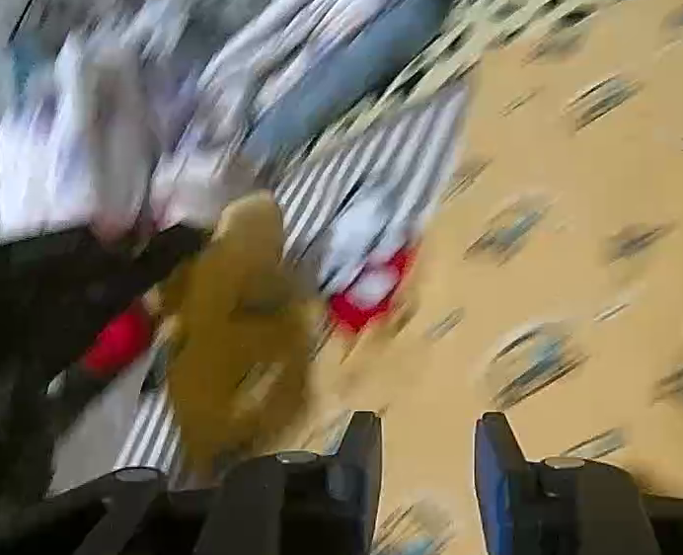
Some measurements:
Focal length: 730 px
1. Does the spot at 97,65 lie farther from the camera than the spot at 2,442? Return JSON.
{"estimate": true}
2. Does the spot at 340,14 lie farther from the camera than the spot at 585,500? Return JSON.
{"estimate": true}
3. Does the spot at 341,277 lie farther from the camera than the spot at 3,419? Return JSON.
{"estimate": true}
